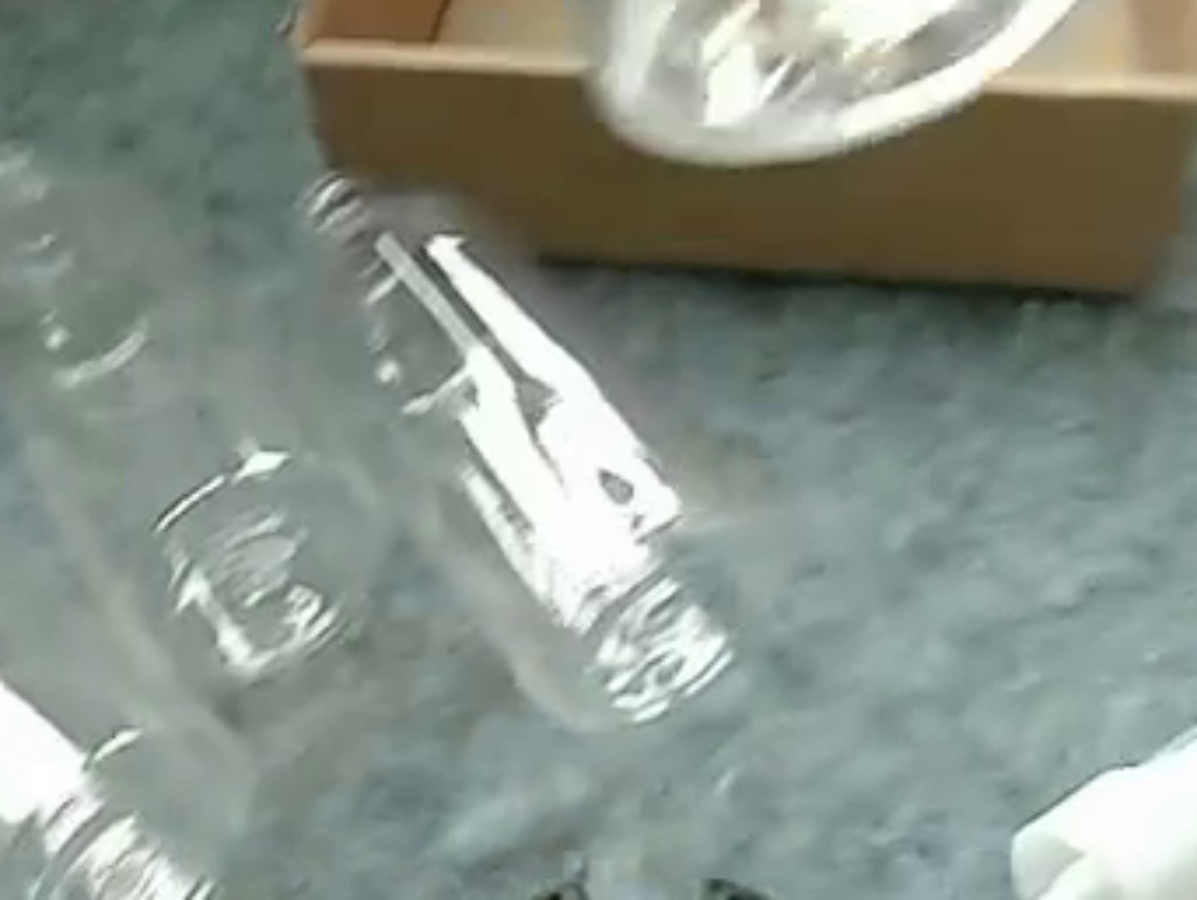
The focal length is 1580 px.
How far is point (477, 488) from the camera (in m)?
0.267
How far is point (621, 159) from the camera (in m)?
0.275
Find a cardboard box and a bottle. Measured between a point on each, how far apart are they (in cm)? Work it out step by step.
Cardboard box: pixel (439, 54), depth: about 26.5 cm
Bottle: pixel (229, 544), depth: about 26.2 cm
Offset across the image: about 8.9 cm
Depth offset = 26.5 - 26.2 = 0.3 cm
Straight-line distance = sqrt(offset across the image^2 + depth offset^2) = sqrt(8.9^2 + 0.3^2) = 8.9 cm
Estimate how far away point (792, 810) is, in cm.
23.0
